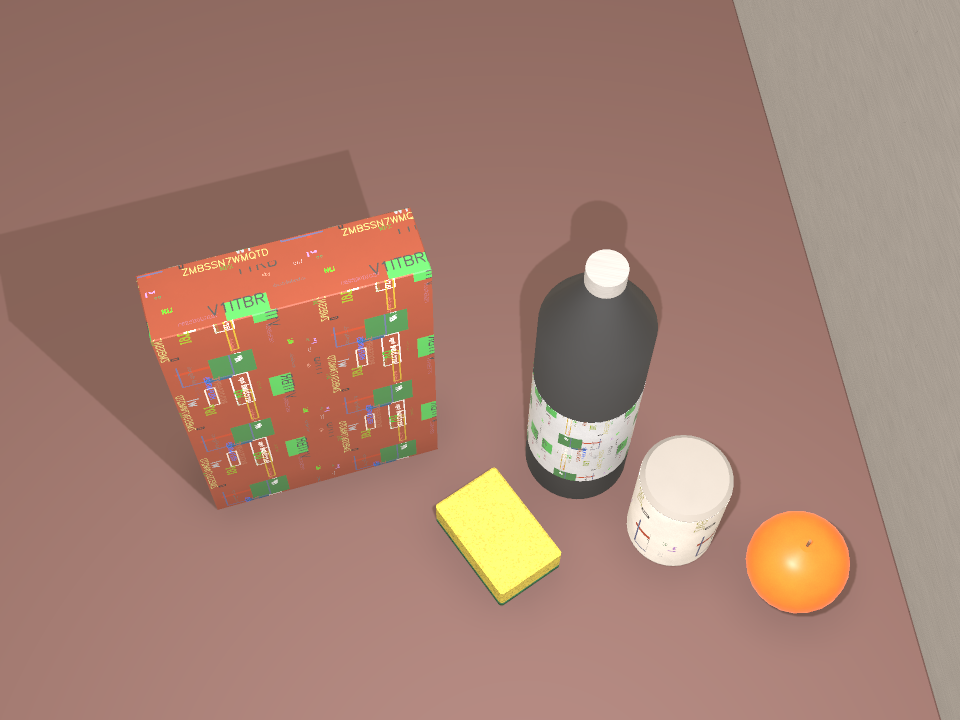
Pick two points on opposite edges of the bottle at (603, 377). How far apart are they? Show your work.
Actual size ≈ 8.4 cm
Endpoints: (534, 360), (643, 387)
Size in the image = √((643 - 534)² + (387 - 360)²) = 112 px
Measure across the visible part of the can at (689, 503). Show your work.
Actual size ≈ 7.0 cm
Endpoints: (635, 488), (723, 513)
Size in the image = √((723 - 635)² + (513 - 488)²) = 91 px
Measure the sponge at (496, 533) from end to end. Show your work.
Actual size ≈ 9.9 cm
Endpoints: (462, 487), (534, 583)
Size in the image = √((534 - 462)² + (583 - 487)²) = 120 px
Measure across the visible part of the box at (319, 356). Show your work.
Actual size ≈ 19.4 cm
Endpoints: (172, 394), (433, 328)
Size in the image = √((433 - 172)² + (394 - 328)²) = 269 px
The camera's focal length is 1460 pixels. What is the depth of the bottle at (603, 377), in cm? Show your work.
Depth = focal length × actual size / size in the image = 1460 × 8.4 / 112 = 109.5 cm
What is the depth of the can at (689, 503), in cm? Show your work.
Depth = focal length × actual size / size in the image = 1460 × 7.0 / 91 = 112.3 cm
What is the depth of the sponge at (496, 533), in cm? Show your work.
Depth = focal length × actual size / size in the image = 1460 × 9.9 / 120 = 120.5 cm
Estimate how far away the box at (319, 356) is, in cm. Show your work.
Depth = focal length × actual size / size in the image = 1460 × 19.4 / 269 = 105.3 cm
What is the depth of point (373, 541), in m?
1.233
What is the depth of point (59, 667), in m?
1.181
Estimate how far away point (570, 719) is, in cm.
116.6
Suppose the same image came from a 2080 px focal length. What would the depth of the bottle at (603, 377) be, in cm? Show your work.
Depth = focal length × actual size / size in the image = 2080 × 8.4 / 112 = 156.0 cm
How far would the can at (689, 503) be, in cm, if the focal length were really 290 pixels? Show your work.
Depth = focal length × actual size / size in the image = 290 × 7.0 / 91 = 22.3 cm
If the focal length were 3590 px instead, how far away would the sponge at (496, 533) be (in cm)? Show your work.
Depth = focal length × actual size / size in the image = 3590 × 9.9 / 120 = 296.2 cm
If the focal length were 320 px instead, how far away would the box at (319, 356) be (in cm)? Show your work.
Depth = focal length × actual size / size in the image = 320 × 19.4 / 269 = 23.1 cm
